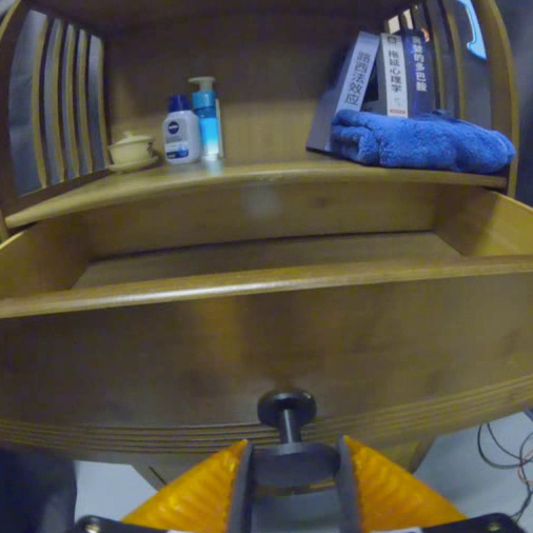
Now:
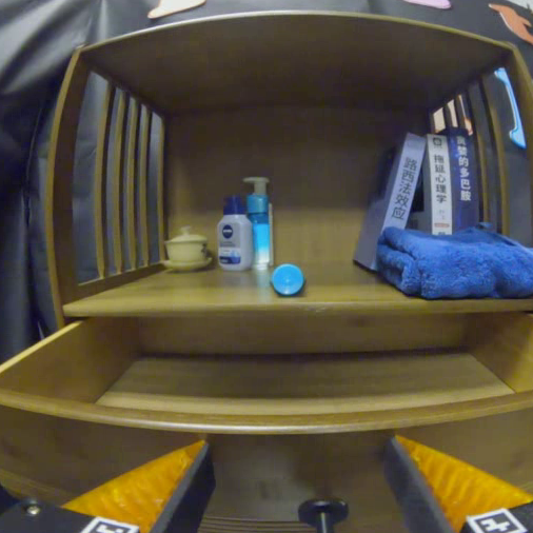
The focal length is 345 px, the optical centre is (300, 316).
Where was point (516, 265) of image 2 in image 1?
[477, 142]
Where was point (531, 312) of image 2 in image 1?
[493, 189]
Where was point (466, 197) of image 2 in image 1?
[421, 88]
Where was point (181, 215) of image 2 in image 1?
[124, 122]
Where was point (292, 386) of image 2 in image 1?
[251, 268]
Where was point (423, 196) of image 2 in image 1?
[378, 87]
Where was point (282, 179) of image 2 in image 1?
[229, 79]
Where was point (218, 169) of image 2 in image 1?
[162, 79]
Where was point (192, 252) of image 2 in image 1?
[137, 151]
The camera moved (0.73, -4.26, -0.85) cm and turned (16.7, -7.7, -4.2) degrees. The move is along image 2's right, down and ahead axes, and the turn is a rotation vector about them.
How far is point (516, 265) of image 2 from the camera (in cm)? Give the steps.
Match in image 1: (477, 142)
Lens distortion: too large to triangulate
Depth ≈ 27.9 cm
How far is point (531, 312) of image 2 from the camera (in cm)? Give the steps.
Match in image 1: (493, 189)
Lens distortion: too large to triangulate
Depth ≈ 31.2 cm
